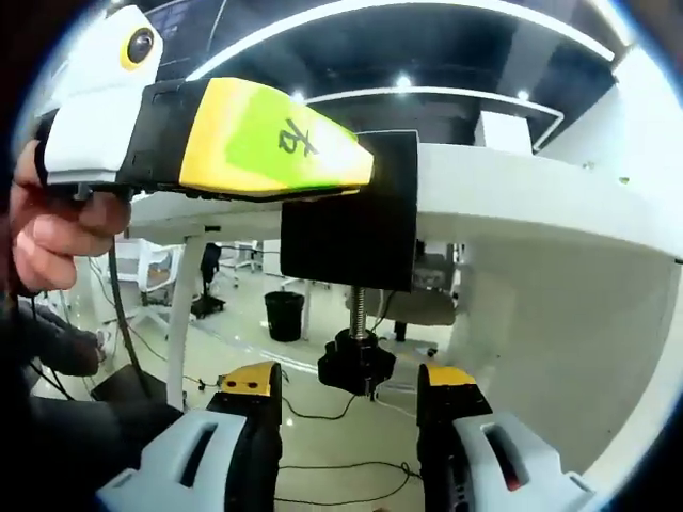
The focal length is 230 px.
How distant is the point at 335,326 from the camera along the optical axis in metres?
1.62

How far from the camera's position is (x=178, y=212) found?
0.11 metres

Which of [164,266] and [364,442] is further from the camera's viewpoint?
[164,266]

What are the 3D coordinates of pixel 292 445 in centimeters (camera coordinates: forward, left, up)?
(54.9, 20.3, -64.7)

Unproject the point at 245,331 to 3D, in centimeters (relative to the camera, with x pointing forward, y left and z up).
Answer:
(138.7, 74.1, -52.1)

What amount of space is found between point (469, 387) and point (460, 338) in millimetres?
1013

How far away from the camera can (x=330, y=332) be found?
1528 millimetres

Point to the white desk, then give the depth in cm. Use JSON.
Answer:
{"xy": [513, 192], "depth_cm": 5.5}

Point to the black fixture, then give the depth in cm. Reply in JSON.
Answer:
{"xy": [350, 224], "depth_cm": 7.0}

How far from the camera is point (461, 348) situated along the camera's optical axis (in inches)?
33.90

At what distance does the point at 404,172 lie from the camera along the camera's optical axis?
6.4 centimetres

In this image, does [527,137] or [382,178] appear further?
[527,137]

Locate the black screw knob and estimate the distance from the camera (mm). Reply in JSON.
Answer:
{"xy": [358, 363], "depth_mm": 93}

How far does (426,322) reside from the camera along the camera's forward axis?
875mm

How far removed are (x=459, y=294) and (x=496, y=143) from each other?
2.52 m

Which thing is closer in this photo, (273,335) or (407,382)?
(407,382)

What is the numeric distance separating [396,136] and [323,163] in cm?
2.9

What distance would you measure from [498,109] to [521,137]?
1.667 ft

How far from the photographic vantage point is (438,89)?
7.207ft

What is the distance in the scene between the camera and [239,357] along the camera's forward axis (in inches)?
41.31
